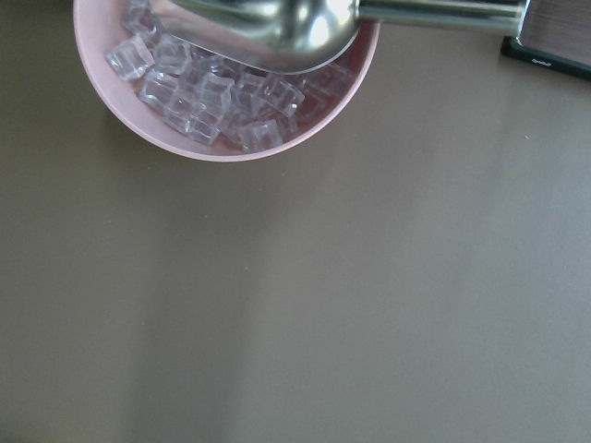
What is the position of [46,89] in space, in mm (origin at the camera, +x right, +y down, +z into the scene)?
(-218, -115, 372)

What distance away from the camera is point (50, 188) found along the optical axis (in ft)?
1.219

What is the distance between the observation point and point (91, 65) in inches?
10.98

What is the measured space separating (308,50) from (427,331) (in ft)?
0.827

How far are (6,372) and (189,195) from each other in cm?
22.3

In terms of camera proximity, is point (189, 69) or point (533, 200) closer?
point (189, 69)

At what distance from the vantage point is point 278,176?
0.372 meters

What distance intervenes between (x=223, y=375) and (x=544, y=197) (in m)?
0.320

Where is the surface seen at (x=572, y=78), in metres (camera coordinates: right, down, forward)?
(0.241, -0.124, 0.373)

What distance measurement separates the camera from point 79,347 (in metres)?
0.371

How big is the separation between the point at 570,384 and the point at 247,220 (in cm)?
31.7

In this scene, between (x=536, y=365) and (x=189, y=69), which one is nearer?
(x=189, y=69)

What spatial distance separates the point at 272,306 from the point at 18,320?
0.223 meters

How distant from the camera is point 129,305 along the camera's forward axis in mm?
372

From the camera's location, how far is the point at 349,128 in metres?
0.372

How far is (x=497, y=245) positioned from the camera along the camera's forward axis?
372 millimetres

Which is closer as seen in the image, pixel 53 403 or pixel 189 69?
pixel 189 69

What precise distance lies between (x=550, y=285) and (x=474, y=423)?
0.451 feet

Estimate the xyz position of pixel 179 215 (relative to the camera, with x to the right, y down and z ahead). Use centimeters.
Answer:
(-10.2, -0.4, 37.2)

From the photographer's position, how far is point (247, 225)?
37.2 centimetres

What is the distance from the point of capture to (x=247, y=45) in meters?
0.275
